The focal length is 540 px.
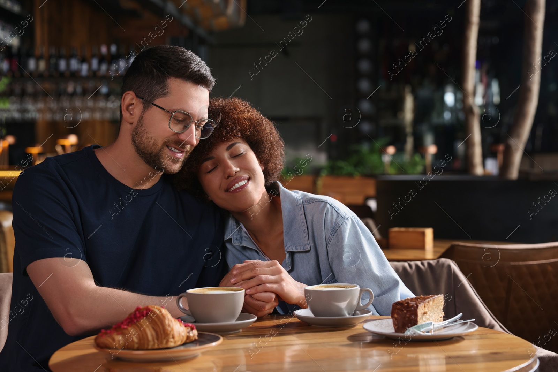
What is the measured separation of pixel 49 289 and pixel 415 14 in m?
10.3

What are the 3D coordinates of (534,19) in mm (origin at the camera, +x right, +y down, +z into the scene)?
(2061, -1350, 4324)

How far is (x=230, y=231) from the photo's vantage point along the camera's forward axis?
1.72m

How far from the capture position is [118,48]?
8508 millimetres

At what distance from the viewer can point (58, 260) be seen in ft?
4.25

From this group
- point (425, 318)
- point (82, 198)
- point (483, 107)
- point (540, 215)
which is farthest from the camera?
point (483, 107)

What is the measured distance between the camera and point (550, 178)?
3.68m

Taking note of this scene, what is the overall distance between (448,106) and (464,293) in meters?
9.53

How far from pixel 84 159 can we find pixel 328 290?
0.87 meters

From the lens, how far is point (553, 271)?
6.87ft

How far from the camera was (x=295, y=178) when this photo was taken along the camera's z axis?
849cm

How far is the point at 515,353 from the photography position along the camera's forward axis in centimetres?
95

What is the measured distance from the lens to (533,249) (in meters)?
2.05

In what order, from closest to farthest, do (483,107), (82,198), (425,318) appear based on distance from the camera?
(425,318)
(82,198)
(483,107)

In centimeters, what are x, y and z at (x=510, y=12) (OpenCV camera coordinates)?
(421, -316, 973)

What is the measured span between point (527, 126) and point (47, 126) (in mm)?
6530

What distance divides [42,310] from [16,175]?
3554mm

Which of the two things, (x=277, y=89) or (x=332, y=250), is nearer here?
(x=332, y=250)

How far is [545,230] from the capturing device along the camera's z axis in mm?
3730

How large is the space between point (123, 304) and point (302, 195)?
2.29 ft

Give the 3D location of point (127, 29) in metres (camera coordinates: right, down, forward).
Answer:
(-2.01, -2.08, 7.10)

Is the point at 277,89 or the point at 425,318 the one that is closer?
the point at 425,318

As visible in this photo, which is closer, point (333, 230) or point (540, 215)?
point (333, 230)
